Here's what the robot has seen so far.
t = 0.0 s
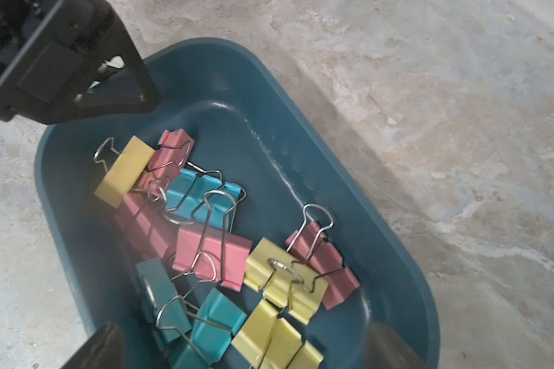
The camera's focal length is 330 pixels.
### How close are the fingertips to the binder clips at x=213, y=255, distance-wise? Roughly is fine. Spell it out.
fifteen centimetres

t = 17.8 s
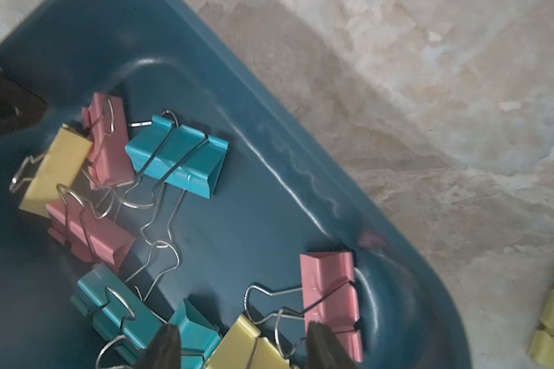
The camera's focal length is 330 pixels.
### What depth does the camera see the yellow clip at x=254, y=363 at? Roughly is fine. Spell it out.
seventeen centimetres

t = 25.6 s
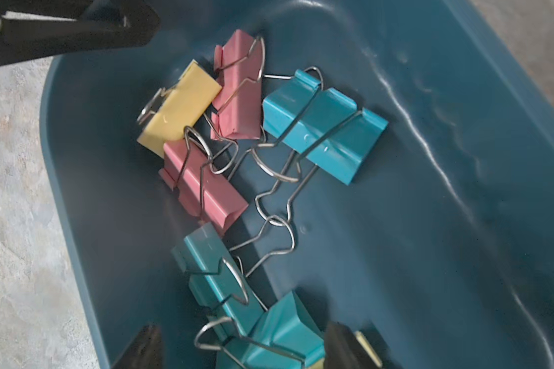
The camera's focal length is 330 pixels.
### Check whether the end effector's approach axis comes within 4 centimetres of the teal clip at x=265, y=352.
no

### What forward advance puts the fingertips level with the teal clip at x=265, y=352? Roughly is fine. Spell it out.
four centimetres

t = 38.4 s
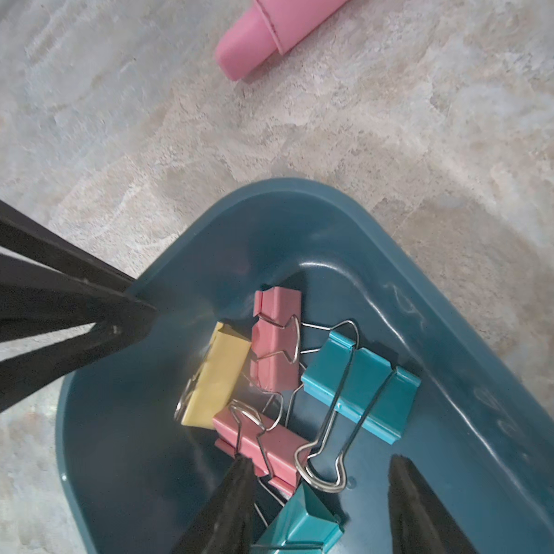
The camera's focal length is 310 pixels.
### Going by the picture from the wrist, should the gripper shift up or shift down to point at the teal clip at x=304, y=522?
down

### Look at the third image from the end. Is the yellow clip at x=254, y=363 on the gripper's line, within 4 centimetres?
no

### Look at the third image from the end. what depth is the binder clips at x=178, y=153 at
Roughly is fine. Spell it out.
nineteen centimetres

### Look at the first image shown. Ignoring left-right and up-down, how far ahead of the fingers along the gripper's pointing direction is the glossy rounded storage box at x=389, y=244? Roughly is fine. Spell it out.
eight centimetres

